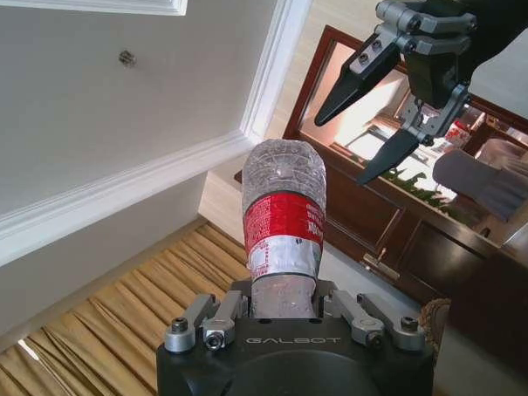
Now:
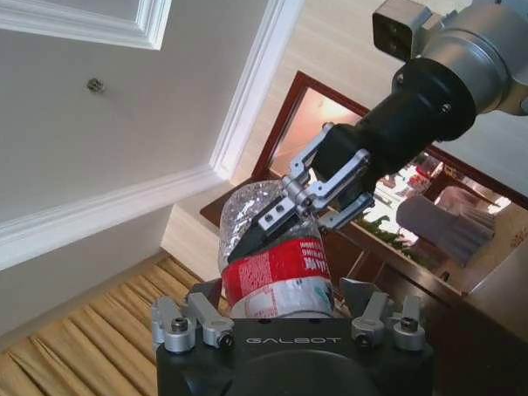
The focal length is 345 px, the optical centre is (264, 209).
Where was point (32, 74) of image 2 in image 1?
[69, 51]
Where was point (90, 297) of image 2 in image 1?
[137, 263]
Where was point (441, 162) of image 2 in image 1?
[482, 113]
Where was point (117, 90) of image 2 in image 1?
[147, 60]
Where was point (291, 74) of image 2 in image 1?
[319, 29]
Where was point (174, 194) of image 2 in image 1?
[208, 160]
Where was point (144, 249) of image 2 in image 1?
[182, 216]
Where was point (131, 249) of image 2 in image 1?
[171, 216]
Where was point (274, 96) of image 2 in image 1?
[302, 54]
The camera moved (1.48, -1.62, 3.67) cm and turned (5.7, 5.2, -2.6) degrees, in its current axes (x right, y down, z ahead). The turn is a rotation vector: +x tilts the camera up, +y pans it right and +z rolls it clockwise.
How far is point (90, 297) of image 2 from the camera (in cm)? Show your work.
Same point in image 1: (137, 263)
Lens distortion: small
With the camera's turn undone = (137, 263) rotated by (-5.7, -5.2, 2.6) degrees = (94, 295)
Disparity in x = 94 - 90 = 4 px, too small to triangulate
Depth by eye ≈ 249.5 cm
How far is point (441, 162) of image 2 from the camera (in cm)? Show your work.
Same point in image 1: (482, 113)
Lens distortion: small
With the camera's turn undone = (482, 113) rotated by (-5.7, -5.2, 2.6) degrees = (440, 161)
Disparity in x = 440 - 441 = -1 px, too small to triangulate
Depth by eye ≈ 217.0 cm
